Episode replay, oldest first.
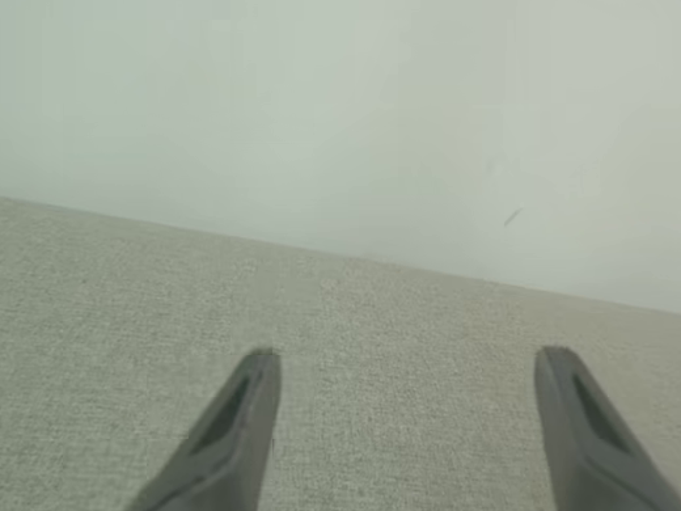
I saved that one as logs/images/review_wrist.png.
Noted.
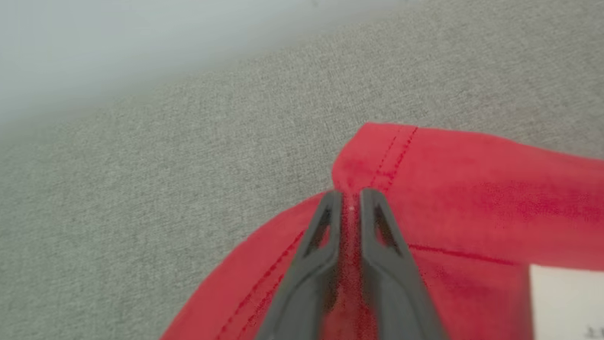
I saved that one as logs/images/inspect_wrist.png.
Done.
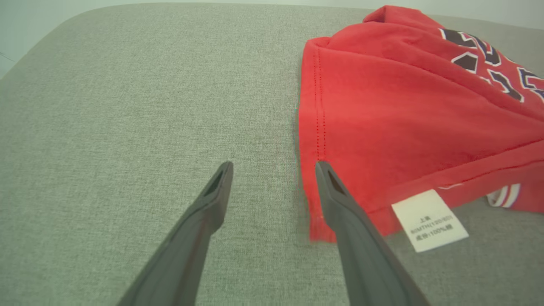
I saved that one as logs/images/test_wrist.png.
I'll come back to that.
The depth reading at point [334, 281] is 12.7 centimeters.
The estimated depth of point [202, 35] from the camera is 24.1 centimeters.
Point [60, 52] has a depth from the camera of 23.8 centimeters.
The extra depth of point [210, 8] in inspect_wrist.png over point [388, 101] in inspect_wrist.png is 19.2 centimeters.
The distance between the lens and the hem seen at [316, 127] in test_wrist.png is 16.1 centimeters.
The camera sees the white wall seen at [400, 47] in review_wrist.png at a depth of 52.1 centimeters.
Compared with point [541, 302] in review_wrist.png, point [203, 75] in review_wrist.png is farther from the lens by 10.3 centimeters.
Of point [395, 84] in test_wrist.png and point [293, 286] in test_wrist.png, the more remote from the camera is point [395, 84] in test_wrist.png.
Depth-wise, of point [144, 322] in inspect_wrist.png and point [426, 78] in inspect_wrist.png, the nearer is point [144, 322] in inspect_wrist.png.
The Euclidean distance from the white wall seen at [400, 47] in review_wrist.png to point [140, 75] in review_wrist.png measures 19.9 centimeters.
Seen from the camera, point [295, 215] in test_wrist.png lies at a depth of 14.2 centimeters.
